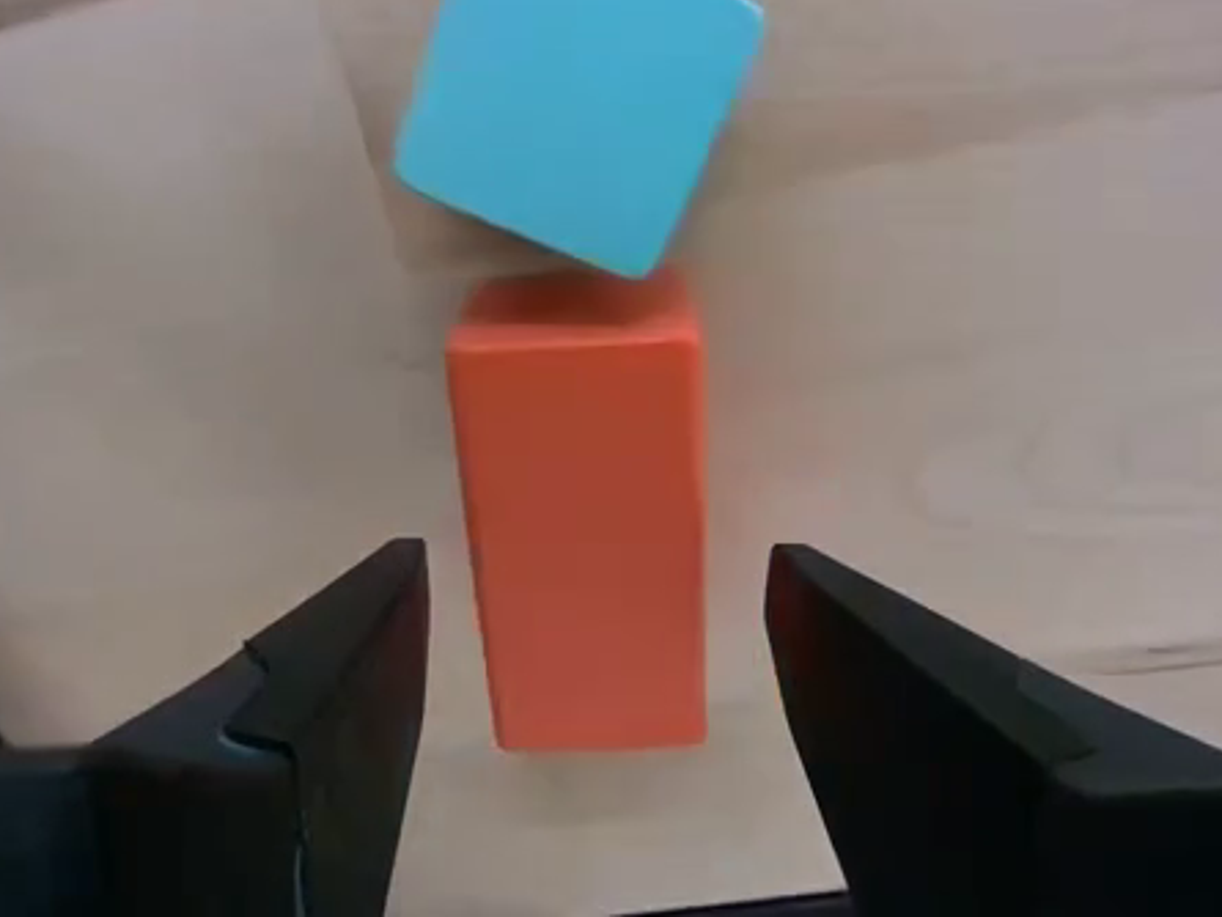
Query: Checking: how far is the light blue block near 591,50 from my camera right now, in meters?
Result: The light blue block near 591,50 sits about 0.086 meters away.
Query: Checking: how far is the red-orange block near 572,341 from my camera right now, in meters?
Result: The red-orange block near 572,341 sits about 0.099 meters away.
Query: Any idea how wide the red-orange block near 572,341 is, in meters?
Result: Around 0.029 meters, I'd say.
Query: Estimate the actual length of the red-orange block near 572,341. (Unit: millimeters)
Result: Roughly 65 millimeters.
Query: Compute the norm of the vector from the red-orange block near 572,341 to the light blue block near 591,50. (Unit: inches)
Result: 1.2 inches or so.
